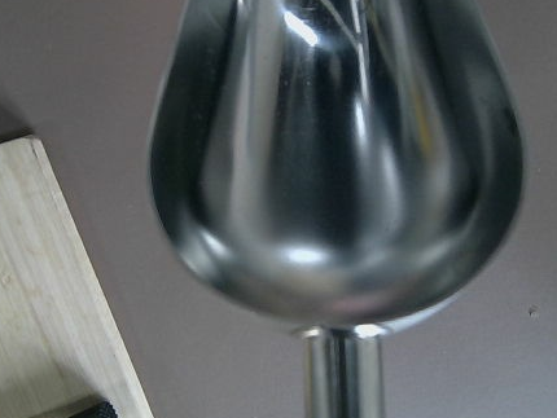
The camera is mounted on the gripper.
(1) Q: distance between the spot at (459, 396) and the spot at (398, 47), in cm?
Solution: 36 cm
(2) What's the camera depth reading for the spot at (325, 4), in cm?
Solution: 12 cm
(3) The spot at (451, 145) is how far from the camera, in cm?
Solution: 13 cm
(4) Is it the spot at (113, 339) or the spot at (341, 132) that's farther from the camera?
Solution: the spot at (113, 339)
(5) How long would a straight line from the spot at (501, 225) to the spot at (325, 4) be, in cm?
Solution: 7 cm
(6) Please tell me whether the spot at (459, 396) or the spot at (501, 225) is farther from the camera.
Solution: the spot at (459, 396)
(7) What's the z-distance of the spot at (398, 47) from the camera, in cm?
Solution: 12 cm
